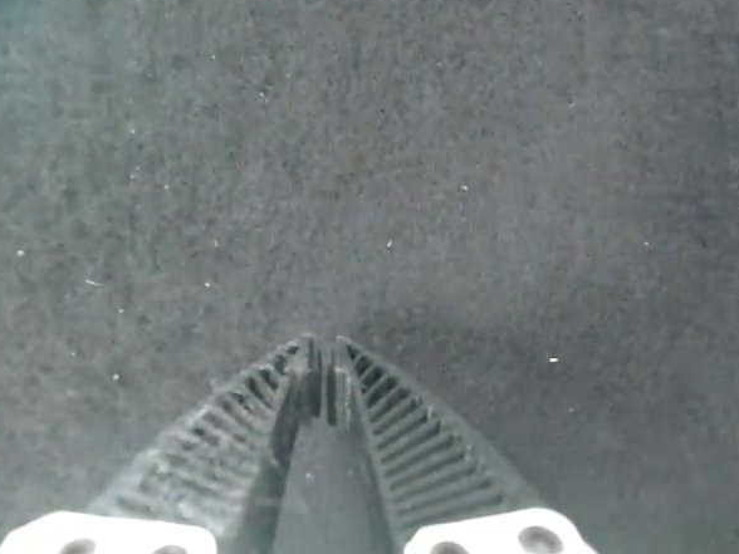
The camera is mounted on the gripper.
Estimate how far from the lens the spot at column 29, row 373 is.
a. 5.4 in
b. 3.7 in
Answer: a.
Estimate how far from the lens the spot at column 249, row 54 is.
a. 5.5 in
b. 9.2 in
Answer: a.
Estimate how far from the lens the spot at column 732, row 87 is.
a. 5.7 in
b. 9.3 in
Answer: a.
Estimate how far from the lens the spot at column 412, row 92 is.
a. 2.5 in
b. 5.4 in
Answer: b.
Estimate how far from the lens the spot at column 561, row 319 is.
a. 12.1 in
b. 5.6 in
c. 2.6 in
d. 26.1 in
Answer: b.
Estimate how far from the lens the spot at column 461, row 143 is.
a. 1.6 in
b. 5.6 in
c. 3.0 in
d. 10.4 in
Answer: b.
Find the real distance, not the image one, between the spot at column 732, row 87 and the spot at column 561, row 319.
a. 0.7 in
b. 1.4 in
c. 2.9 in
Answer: c.
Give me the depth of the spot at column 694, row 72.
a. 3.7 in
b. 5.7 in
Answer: b.
